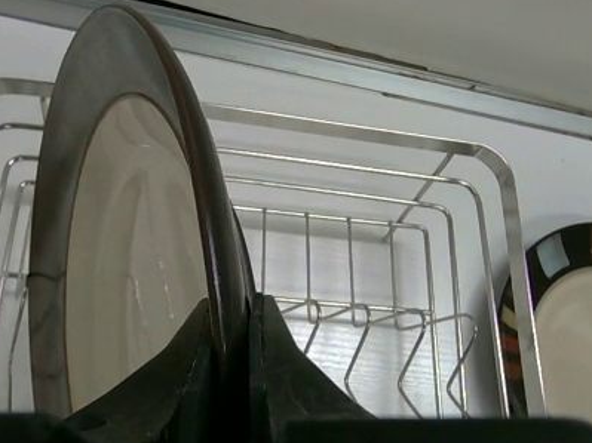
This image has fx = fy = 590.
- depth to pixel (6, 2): 0.442 meters
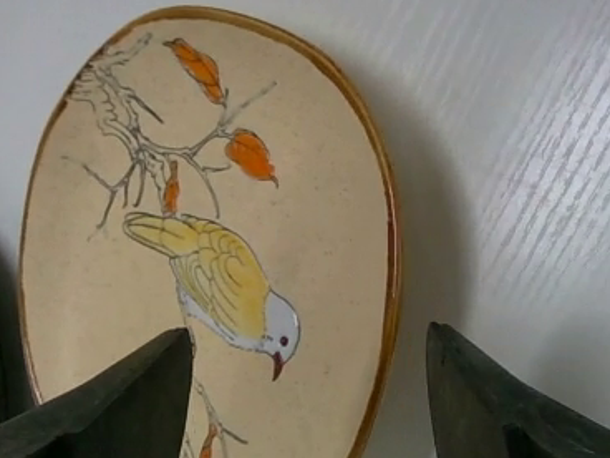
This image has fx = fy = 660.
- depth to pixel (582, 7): 0.176 meters
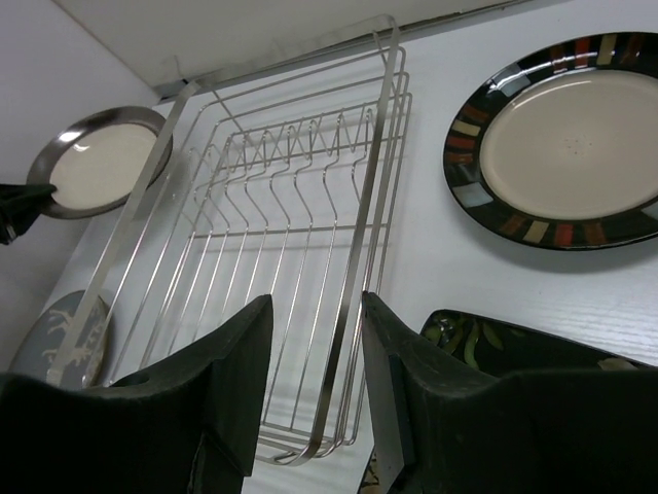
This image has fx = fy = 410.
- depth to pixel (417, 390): 0.065 meters
